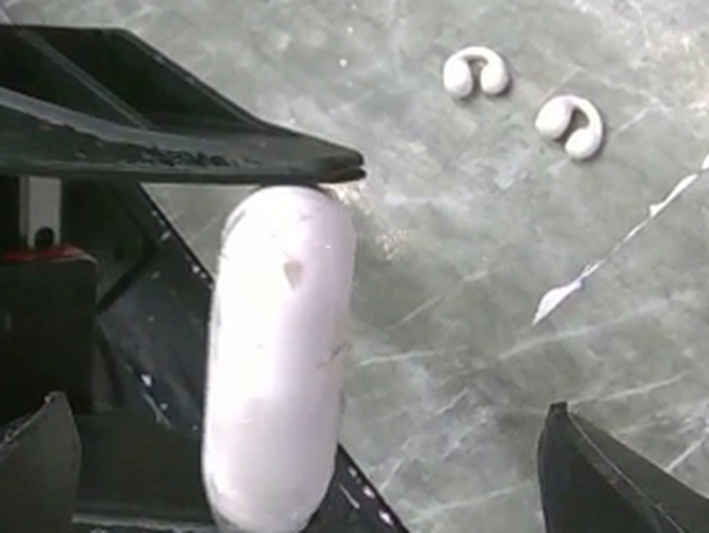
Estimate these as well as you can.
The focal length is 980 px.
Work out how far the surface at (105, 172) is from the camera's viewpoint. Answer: 0.171m
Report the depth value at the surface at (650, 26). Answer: 0.403m
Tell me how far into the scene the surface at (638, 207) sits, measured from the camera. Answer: 0.399m
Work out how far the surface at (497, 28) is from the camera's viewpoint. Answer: 0.429m
